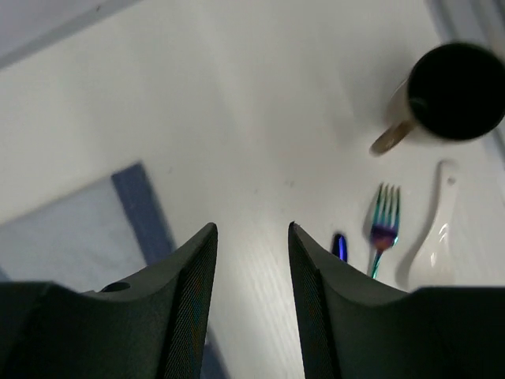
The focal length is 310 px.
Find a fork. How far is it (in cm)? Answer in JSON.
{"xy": [383, 225], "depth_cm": 28.2}
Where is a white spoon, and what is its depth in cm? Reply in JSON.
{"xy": [434, 237], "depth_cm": 27.9}
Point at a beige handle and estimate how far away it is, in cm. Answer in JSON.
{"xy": [392, 137], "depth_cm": 21.8}
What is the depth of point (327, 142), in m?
0.293
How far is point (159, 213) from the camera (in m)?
0.310
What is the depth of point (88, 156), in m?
0.316
